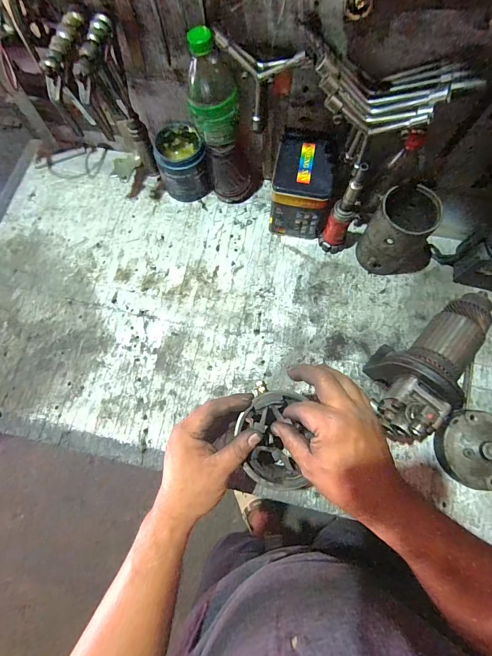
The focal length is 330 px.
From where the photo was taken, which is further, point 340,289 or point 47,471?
point 47,471

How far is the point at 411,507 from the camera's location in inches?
12.04

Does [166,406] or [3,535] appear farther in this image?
[3,535]

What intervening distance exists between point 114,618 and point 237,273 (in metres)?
0.493

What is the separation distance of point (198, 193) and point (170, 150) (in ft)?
0.294

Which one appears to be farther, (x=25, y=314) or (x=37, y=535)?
(x=37, y=535)

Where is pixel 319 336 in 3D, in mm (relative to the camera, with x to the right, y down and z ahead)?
(128, 15, 576)

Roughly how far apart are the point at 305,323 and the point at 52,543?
132.4 cm

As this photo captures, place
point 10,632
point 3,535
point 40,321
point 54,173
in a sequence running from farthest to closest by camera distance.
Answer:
point 3,535
point 10,632
point 54,173
point 40,321

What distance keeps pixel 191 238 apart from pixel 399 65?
0.404 metres

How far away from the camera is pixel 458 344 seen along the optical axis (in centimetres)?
44.9

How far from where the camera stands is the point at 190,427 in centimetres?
36.9

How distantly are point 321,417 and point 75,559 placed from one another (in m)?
1.365

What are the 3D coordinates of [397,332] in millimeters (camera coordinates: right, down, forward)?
(264, 8, 577)

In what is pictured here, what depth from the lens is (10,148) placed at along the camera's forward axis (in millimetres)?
730

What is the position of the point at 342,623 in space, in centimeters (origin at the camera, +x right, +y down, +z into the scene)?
(8.2, 25.1, 28.1)

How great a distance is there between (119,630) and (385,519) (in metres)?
0.264

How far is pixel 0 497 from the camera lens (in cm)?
132.1

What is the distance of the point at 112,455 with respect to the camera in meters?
0.522

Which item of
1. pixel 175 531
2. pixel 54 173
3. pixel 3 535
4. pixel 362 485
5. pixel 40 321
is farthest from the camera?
pixel 3 535

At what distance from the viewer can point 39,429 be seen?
535 millimetres

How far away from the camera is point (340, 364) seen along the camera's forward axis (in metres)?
0.560

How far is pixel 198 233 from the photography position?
0.640 meters
